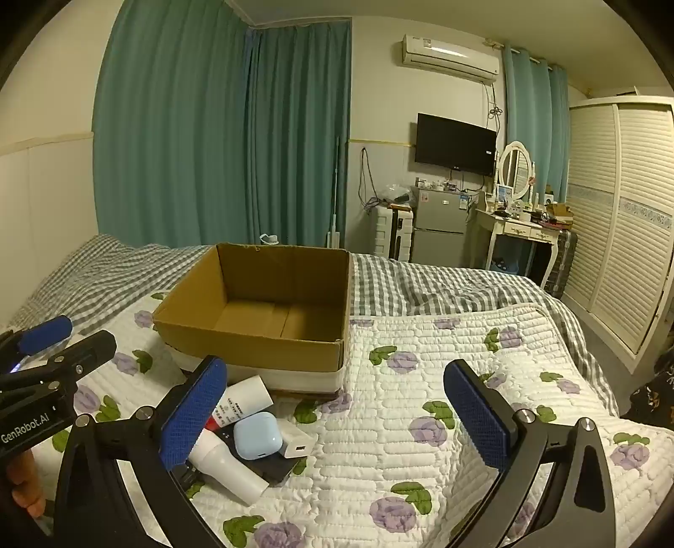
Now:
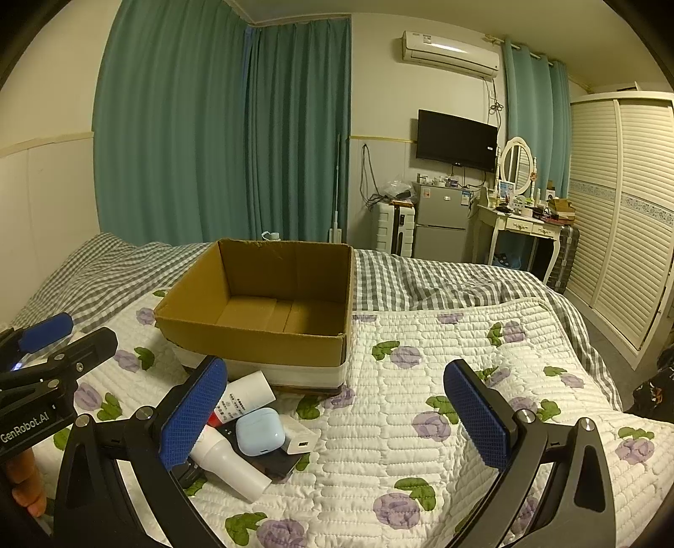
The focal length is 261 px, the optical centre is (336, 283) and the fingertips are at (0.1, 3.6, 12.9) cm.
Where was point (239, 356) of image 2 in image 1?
[237, 360]
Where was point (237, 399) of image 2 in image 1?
[235, 403]
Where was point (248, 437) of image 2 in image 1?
[246, 441]
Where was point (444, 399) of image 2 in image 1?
[440, 404]
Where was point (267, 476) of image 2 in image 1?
[265, 480]
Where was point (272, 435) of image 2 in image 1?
[270, 439]
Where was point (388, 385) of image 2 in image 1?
[384, 390]
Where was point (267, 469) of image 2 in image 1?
[264, 473]
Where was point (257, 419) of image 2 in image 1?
[255, 423]
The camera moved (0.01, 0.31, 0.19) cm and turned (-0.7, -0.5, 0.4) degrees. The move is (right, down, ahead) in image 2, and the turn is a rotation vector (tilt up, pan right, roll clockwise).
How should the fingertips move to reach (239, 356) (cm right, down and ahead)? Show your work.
In image 1: (237, 360)
Lens distortion: small
Without the rotation = (237, 360) rotated by (0.7, 0.5, -0.4) degrees = (240, 357)
Parallax in x = 240 - 239 = 1 px, too small to triangulate
Depth by eye ≈ 25.0 cm
Right of the camera ≈ -10.1 cm
Down from the camera ≈ 7.6 cm
Offset = (right, down, depth) - fingertips = (-10.1, 7.6, 25.0) - (0.1, 3.6, 12.9) = (-10.2, 4.0, 12.1) cm
Would closing now pinch that exact spot? no
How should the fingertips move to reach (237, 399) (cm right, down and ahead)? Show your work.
In image 1: (235, 403)
Lens distortion: too large to triangulate
Depth by eye ≈ 22.3 cm
Right of the camera ≈ -9.7 cm
Down from the camera ≈ 11.3 cm
Offset = (right, down, depth) - fingertips = (-9.7, 11.3, 22.3) - (0.1, 3.6, 12.9) = (-9.8, 7.7, 9.4) cm
Would closing now pinch that exact spot? no
